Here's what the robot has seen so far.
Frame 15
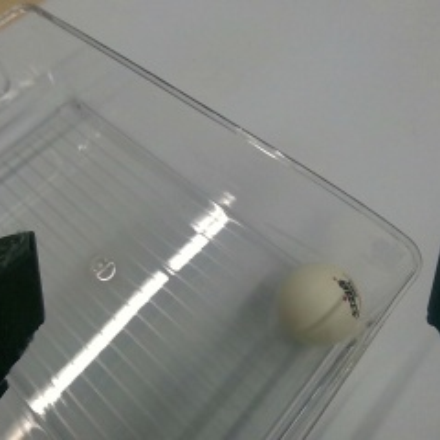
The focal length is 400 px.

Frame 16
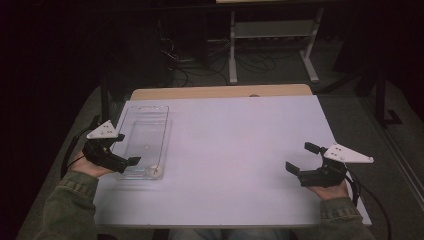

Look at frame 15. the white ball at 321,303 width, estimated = 0.04 m.
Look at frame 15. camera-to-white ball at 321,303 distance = 0.18 m.
